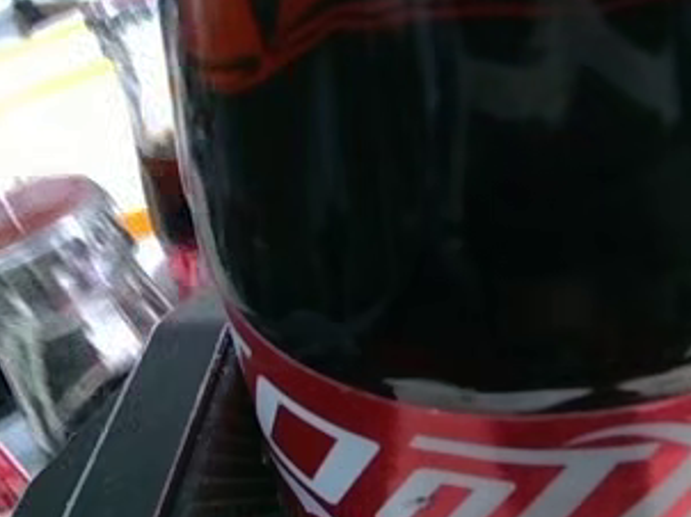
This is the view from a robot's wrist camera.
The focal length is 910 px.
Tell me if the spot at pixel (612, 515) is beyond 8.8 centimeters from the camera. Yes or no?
no
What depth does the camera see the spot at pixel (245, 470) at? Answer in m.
0.071
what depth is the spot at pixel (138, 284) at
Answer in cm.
15.9
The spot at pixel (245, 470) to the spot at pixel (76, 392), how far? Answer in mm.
93
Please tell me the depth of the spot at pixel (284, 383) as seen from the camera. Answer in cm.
6.0
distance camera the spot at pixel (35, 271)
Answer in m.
0.146
